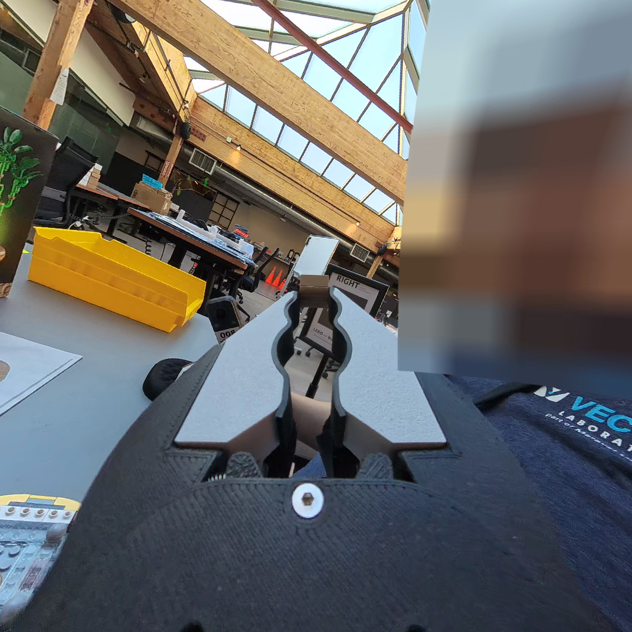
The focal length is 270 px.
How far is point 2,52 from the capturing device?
392.1 centimetres

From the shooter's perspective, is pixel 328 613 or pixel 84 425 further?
pixel 84 425

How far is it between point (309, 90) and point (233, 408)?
5163 millimetres

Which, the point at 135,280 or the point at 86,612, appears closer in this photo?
the point at 86,612

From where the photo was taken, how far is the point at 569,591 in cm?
4.3

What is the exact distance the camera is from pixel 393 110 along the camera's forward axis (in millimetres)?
4311

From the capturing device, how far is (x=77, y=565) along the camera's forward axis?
46 millimetres

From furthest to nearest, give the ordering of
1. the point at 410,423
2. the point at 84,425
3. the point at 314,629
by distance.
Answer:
the point at 84,425, the point at 410,423, the point at 314,629

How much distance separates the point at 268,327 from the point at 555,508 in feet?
0.715

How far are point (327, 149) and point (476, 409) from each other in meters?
4.992

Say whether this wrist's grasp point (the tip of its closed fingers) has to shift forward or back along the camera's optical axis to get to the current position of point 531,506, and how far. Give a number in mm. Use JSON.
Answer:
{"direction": "back", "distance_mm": 100}

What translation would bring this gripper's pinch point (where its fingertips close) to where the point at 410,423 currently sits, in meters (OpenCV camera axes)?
(0.025, 0.042, -0.085)

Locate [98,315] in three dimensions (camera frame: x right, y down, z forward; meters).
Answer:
(-0.419, 0.000, 0.511)

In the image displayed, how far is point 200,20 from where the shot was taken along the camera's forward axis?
3.451m

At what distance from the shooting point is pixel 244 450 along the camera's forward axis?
0.215ft

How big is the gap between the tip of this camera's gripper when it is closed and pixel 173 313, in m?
0.517

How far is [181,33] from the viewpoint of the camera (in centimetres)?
343.8

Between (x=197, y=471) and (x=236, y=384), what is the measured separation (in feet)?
0.081

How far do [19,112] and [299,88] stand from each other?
4.764 meters

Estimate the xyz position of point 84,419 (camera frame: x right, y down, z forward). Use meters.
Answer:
(-0.256, 0.114, 0.294)

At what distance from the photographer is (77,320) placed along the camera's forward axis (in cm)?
45.9

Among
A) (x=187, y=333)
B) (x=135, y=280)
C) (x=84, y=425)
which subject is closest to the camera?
(x=84, y=425)

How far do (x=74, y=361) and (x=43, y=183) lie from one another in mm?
275

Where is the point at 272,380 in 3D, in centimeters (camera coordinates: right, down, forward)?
(-1.3, 2.0, 8.0)

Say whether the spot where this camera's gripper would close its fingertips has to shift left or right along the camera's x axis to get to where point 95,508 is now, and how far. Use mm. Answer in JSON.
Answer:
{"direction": "left", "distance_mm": 43}

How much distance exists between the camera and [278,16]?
366.2 cm
